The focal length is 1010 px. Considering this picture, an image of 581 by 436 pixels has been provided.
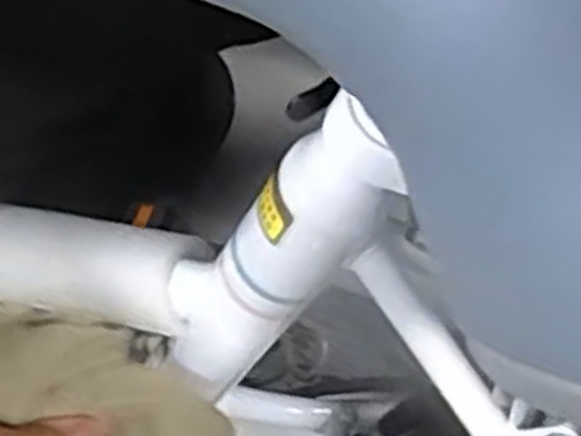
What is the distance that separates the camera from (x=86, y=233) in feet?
1.32

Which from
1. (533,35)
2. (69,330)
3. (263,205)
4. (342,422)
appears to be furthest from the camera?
(342,422)

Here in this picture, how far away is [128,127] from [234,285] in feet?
0.77

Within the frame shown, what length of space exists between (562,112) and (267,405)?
374mm

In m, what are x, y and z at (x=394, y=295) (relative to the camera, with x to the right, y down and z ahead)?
(0.036, 0.027, 0.351)

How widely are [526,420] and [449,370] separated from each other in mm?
34

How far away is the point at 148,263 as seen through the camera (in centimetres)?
39.7

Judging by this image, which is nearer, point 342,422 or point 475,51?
point 475,51

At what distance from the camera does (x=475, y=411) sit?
36.3cm

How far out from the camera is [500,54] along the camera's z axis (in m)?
0.20

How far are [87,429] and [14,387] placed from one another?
0.03m

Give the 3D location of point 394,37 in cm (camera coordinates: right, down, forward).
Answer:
(2.1, -3.7, 20.6)

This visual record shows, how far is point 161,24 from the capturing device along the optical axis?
53.5cm

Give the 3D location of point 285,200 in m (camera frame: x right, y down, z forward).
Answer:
(-0.001, -0.006, 0.321)

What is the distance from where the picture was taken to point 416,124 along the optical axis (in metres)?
0.20

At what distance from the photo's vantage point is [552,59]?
19.1cm

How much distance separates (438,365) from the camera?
359 millimetres

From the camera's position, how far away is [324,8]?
21.2 centimetres

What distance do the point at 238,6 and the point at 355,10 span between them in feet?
0.09

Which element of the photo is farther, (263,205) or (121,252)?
(121,252)

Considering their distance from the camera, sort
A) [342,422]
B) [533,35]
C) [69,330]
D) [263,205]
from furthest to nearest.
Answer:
[342,422] > [69,330] > [263,205] > [533,35]

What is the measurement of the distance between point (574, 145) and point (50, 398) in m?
0.24

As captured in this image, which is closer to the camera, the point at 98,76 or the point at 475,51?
the point at 475,51
